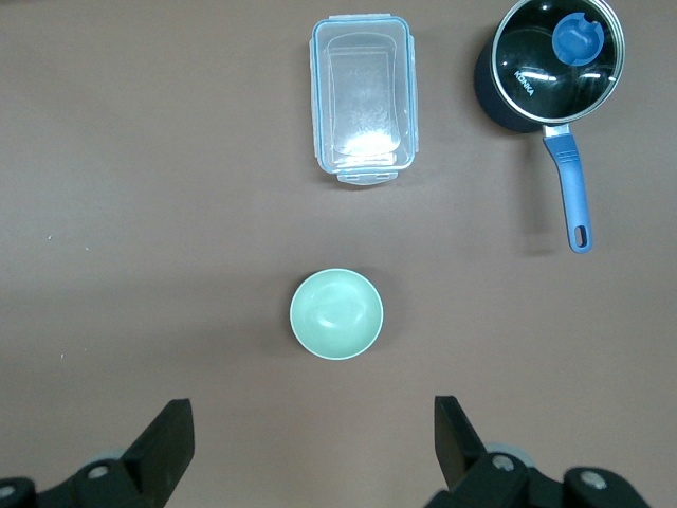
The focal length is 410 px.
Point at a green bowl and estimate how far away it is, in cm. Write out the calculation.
Location: (336, 307)
Opposite edges: (290, 314), (383, 314)
Apparent size = 383 − 290 = 93 px
Real size ≈ 14.0 cm
Distance = focal length × real size ÷ apparent size = 410 × 14.0 ÷ 93 = 61.7 cm
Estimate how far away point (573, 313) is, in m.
0.638
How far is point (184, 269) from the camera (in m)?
0.633
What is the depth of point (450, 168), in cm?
61.7
